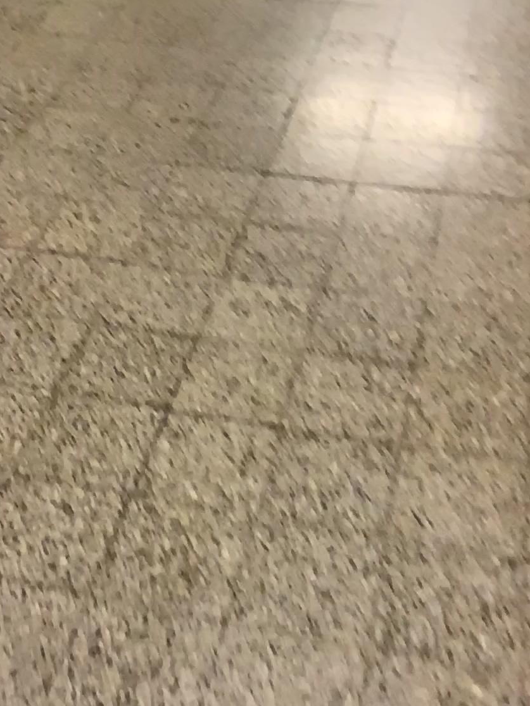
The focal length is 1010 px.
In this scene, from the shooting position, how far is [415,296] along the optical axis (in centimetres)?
198

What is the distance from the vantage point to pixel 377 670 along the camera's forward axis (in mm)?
1321

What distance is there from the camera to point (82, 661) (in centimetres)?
132

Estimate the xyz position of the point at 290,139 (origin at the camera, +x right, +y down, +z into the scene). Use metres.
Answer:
(0.06, -0.51, 2.47)

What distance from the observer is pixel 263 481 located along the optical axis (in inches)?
62.6

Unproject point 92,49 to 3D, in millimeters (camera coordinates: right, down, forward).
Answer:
(-483, -844, 2870)

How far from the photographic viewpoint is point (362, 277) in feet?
6.66

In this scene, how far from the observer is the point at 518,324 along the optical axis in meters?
1.91

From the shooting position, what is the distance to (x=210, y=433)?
5.48ft

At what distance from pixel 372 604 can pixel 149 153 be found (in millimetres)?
1363

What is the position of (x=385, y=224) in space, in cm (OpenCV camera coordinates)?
(26, -27, 218)

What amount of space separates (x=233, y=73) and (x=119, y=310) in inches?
42.5

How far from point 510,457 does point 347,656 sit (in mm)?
480

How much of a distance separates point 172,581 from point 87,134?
4.54 feet

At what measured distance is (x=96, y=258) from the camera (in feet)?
6.78

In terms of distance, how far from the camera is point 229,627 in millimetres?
1370
